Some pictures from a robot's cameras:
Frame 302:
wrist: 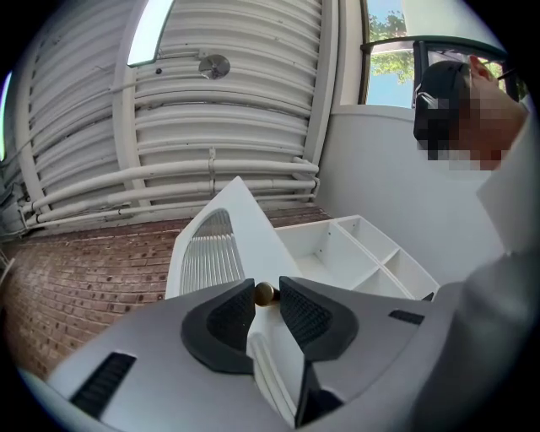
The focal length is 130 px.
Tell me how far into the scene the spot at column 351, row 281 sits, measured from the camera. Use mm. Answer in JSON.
{"result_mm": 509}
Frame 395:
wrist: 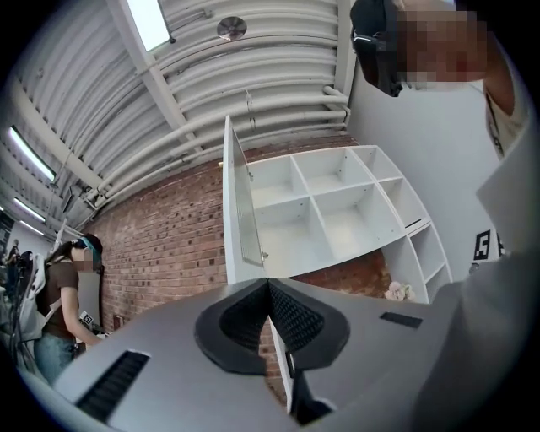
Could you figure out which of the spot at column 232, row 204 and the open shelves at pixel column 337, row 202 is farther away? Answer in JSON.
{"result": "open shelves at pixel column 337, row 202"}
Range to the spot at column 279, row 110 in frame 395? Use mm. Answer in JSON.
{"result_mm": 1190}
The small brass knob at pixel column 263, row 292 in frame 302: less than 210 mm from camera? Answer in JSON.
{"result": true}
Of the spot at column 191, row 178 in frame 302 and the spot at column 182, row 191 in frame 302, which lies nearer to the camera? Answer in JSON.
{"result": "spot at column 182, row 191 in frame 302"}
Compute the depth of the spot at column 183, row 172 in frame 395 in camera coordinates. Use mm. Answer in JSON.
{"result_mm": 1321}
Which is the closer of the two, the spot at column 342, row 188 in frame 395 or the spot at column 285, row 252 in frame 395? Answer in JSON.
{"result": "spot at column 342, row 188 in frame 395"}
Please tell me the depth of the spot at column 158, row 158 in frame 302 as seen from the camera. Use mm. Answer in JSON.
{"result_mm": 948}
